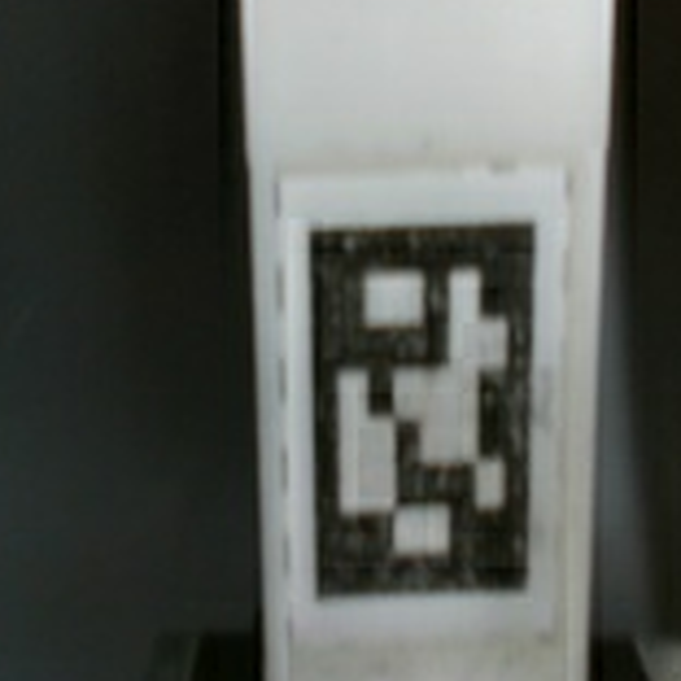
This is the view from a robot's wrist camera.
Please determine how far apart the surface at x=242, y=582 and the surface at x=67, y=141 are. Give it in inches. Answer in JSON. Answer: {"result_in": 1.8}
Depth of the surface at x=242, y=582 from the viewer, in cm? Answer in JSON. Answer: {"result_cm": 10.9}
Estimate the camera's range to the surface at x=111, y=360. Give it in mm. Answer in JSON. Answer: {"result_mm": 101}
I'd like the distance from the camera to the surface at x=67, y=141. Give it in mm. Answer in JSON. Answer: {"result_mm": 96}
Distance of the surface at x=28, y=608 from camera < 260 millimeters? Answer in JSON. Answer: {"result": true}
